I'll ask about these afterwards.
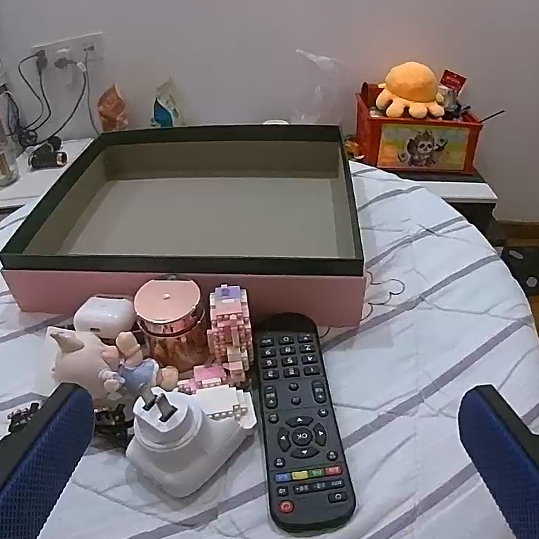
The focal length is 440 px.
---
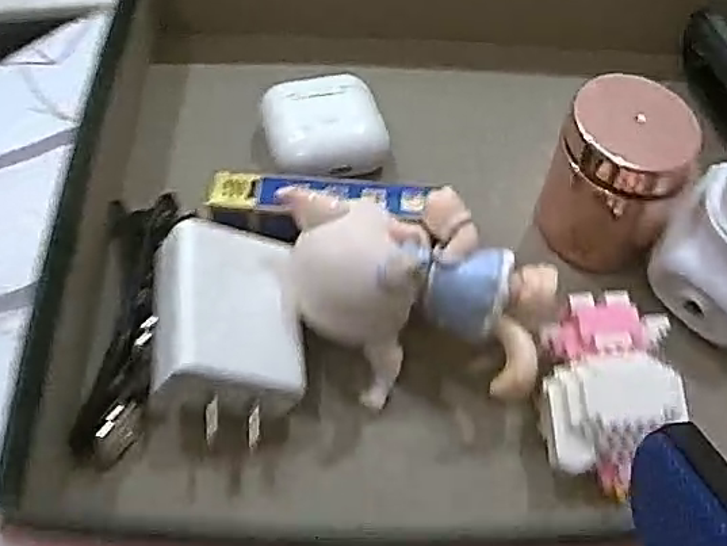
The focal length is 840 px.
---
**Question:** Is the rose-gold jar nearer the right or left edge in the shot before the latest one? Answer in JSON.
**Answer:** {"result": "left"}

